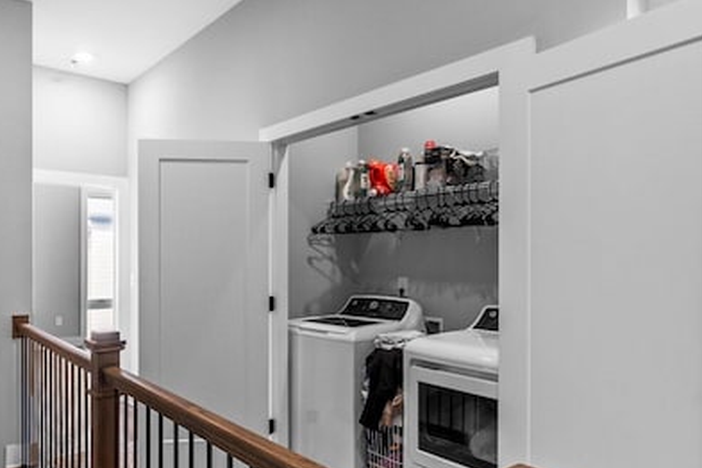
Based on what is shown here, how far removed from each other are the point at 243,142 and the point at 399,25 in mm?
1250

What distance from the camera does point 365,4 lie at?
102 inches

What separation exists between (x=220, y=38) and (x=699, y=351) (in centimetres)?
320

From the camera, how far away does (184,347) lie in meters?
2.97

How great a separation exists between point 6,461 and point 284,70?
2.81m

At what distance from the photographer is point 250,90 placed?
3.36m

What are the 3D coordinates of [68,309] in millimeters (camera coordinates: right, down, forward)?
(-2361, 633, 4388)

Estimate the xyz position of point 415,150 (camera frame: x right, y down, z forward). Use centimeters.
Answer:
(44, -58, 401)

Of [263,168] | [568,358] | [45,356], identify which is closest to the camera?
[568,358]

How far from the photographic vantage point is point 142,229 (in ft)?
9.68

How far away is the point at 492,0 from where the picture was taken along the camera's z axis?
81.1 inches

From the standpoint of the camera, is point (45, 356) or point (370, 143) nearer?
point (45, 356)

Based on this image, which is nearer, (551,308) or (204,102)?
(551,308)

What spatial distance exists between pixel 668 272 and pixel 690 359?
23cm

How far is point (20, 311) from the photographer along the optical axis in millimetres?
3122

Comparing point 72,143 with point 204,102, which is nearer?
point 204,102

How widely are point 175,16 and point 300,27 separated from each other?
1123 millimetres

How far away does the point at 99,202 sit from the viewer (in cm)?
458

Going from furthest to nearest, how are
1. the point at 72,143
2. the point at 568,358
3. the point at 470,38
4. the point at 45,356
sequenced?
1. the point at 72,143
2. the point at 45,356
3. the point at 470,38
4. the point at 568,358

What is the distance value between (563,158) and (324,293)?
2502mm

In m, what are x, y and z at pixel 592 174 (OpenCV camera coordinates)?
(0.69, -0.17, 1.68)

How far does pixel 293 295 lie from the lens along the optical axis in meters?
3.84

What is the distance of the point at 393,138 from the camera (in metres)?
4.16
